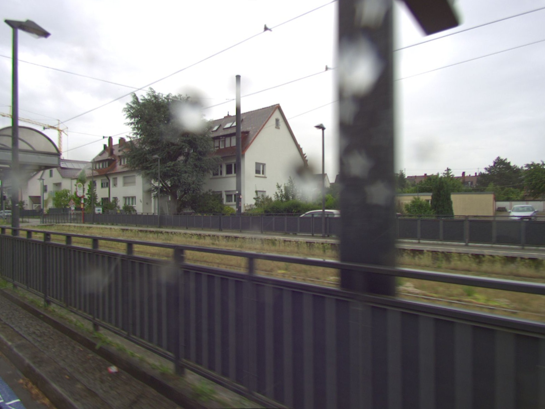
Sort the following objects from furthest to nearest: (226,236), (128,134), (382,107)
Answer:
(128,134)
(226,236)
(382,107)

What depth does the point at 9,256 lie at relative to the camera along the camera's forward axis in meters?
5.27

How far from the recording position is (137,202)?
4404 centimetres

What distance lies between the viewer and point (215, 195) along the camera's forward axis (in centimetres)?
3387

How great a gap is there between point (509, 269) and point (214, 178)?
29800mm

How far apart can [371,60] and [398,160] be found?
0.49 metres

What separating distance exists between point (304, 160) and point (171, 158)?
16.4m

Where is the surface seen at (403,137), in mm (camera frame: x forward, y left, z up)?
(1553, -585, 290)

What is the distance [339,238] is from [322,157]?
3.24 meters

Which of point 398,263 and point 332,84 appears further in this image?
point 398,263

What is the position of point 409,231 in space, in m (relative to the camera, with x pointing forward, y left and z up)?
(12.25, -4.80, -0.91)

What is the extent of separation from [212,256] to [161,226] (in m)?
12.4

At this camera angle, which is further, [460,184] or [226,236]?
[460,184]

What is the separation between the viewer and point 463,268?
846cm

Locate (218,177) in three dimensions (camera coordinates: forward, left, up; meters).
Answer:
(35.04, 5.70, 2.69)

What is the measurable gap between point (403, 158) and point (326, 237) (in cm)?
1255

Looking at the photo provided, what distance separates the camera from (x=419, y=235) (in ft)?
39.4

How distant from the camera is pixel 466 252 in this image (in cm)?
894

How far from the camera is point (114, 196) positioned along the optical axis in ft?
156

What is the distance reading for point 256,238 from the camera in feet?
43.4

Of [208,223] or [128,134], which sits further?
[128,134]

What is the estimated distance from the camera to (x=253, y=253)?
11.3 metres

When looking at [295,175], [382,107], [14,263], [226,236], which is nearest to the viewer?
[382,107]
